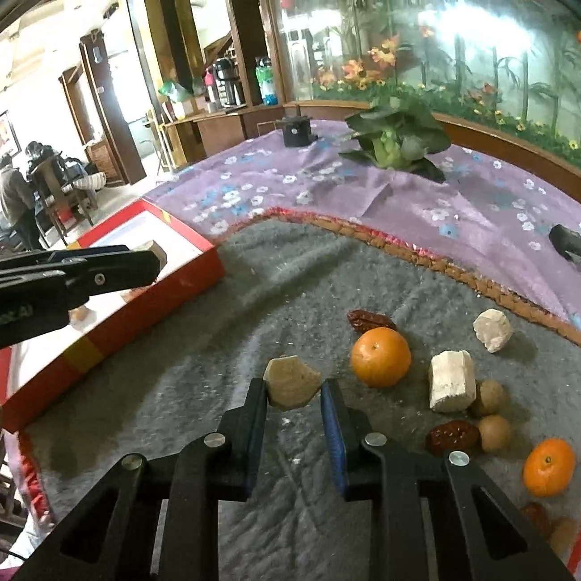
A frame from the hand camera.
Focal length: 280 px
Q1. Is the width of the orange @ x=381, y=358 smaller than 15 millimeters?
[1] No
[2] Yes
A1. 1

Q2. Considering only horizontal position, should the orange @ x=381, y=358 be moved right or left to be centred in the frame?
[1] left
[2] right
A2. 1

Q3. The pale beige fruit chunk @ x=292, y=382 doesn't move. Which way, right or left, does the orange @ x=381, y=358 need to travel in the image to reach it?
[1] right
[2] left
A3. 2

